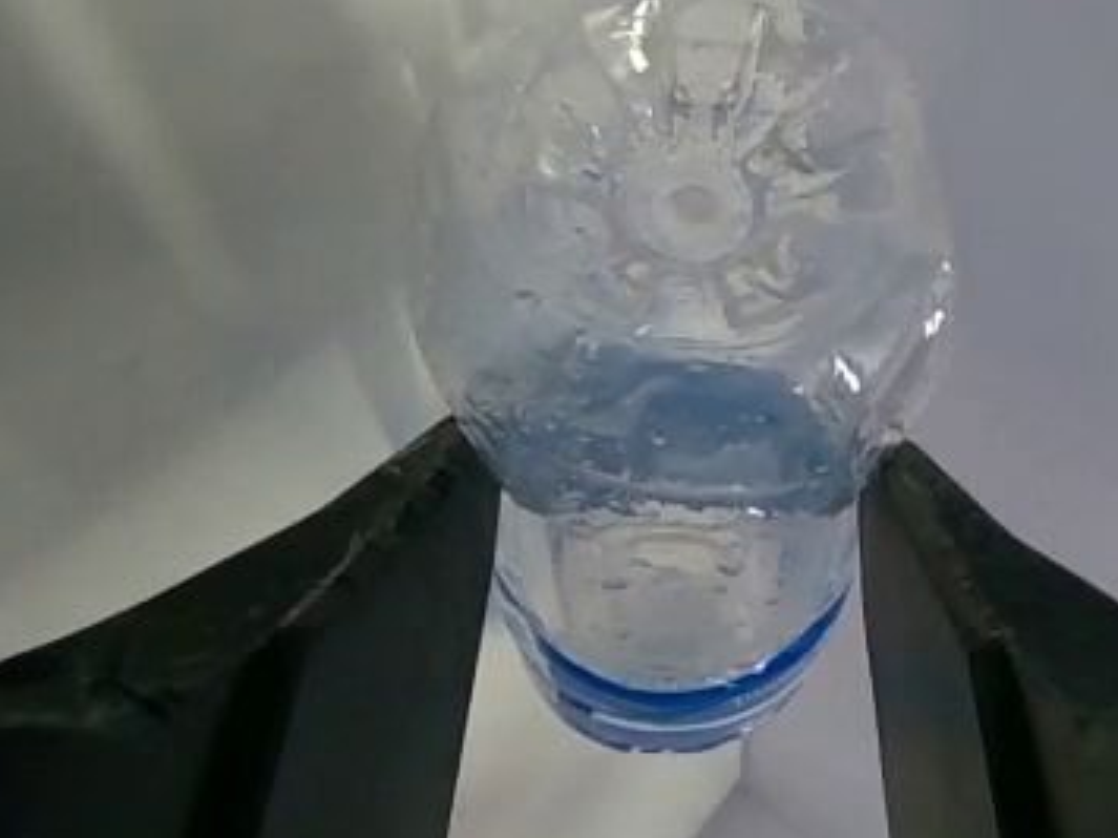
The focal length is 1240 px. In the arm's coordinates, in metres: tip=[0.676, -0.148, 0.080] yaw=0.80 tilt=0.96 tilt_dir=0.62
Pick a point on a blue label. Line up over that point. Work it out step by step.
Blue label: at (684, 436)
Going straight down, the gripper lands at: (677, 449)
Gap right in the picture ≈ -0.005 m
Gap up in the picture ≈ 0.018 m
Picture right, in the arm's axes = (cos(yaw), sin(yaw)) = (cos(0.80), sin(0.80)) = (0.697, 0.717)
Picture up, in the arm's axes = (-sin(yaw), cos(yaw)) = (-0.717, 0.697)
Move = gap right × picture right + gap up × picture up = -0.005 × (0.697, 0.717) + 0.018 × (-0.717, 0.697) = (-0.016, 0.009) m
New position = tip + move = (0.676, -0.148) + (-0.016, 0.009) = (0.660, -0.139) m
Length of the move = √((-0.016)² + 0.009²) = 0.018 m
Lined up to begin with (within 0.02 m)? 0.018 < 0.02, so yes
